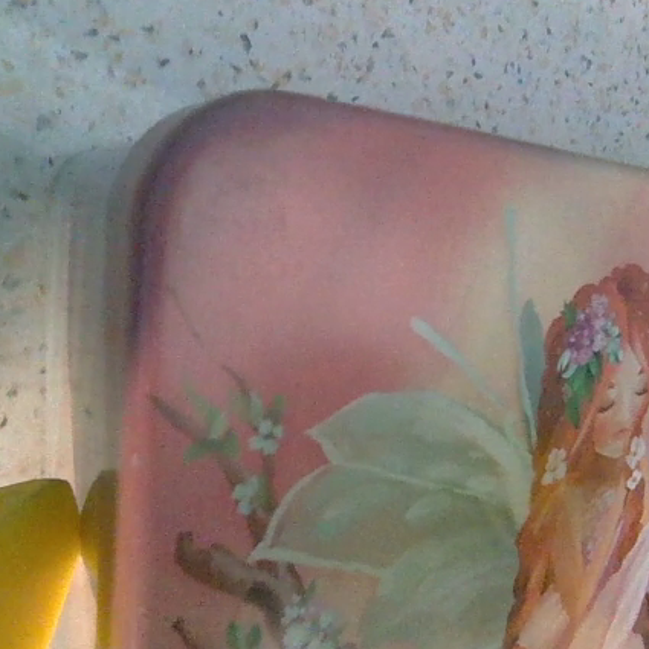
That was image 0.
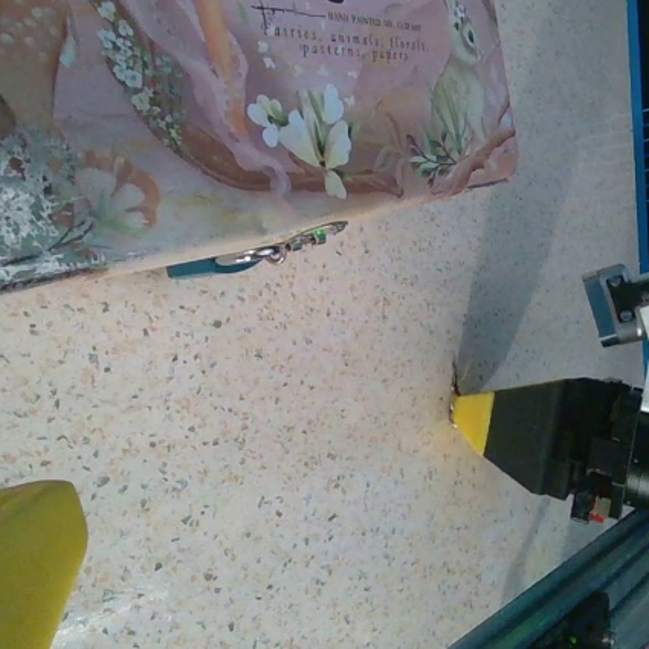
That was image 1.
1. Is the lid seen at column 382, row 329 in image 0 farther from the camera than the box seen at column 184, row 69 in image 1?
Nope.
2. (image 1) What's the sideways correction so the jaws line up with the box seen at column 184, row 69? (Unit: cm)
Left 4.4 cm.
